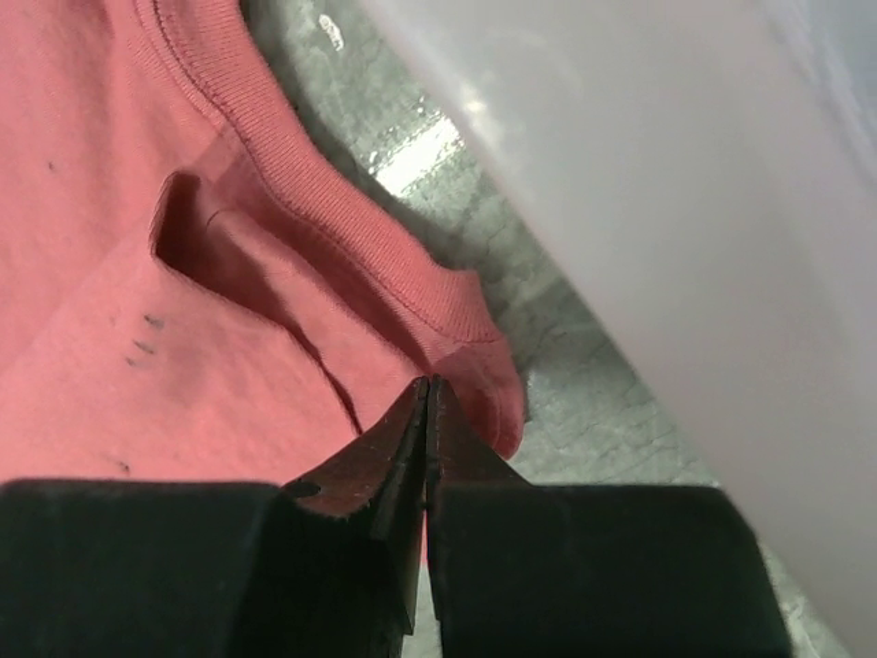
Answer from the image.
> How far across, left or right, is the cloth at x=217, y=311 from the jaws (mm)?
left by 57
> Would the hand remain short of the cloth following a 30 millimetres forward move along its axis? Yes or no?
no
